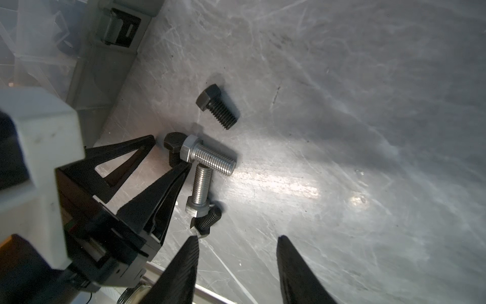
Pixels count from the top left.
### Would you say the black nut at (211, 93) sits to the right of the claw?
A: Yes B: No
B

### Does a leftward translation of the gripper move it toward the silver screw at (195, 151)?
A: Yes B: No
A

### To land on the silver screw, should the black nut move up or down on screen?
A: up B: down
B

